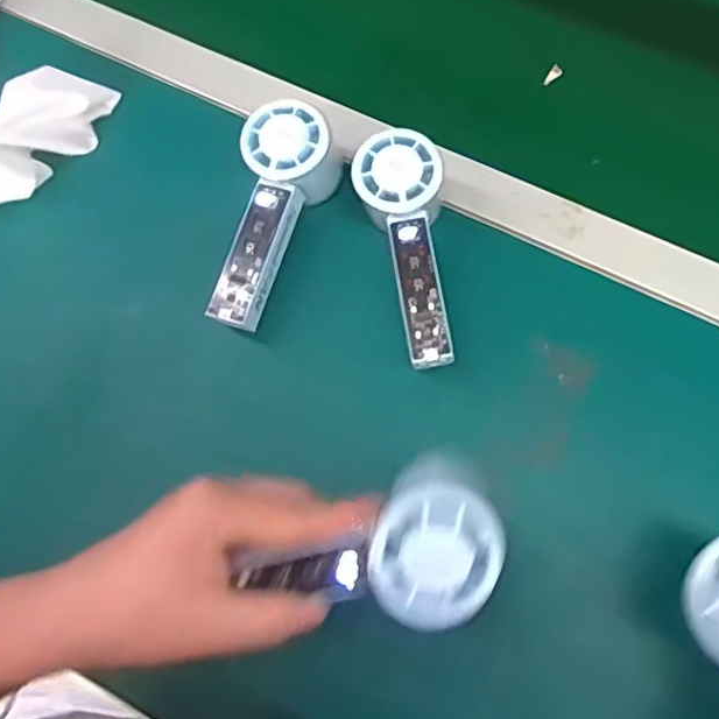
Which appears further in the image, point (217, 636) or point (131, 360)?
point (131, 360)

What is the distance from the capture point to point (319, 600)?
0.344 metres

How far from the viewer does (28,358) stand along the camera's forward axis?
502 millimetres

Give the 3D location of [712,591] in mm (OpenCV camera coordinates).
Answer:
(167, 107, 317)

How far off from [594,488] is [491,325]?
0.123 metres

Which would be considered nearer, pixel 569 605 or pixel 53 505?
pixel 569 605

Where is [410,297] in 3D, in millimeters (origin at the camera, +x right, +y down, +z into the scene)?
(35, -41, 431)

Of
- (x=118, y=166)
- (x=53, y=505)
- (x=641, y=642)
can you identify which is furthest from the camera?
(x=118, y=166)

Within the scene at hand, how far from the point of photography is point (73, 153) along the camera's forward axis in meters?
0.536

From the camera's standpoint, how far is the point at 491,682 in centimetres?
42.5

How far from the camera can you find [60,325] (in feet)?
1.662

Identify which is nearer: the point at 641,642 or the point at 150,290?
the point at 641,642

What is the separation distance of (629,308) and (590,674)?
0.217 meters

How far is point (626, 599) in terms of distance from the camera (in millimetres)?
419

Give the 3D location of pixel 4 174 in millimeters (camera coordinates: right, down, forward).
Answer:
(-244, -135, 515)

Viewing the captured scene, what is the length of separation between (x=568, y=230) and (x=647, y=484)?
0.175 metres

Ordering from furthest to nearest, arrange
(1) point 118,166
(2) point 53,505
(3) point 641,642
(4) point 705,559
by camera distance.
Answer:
(1) point 118,166
(2) point 53,505
(3) point 641,642
(4) point 705,559

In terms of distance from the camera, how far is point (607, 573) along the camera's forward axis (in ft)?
1.391

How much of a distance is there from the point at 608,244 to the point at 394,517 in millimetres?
252

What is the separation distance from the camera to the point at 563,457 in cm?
43.5

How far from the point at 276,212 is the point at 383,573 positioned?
0.242 meters

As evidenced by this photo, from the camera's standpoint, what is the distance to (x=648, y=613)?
41.3 cm

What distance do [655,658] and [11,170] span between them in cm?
53.0
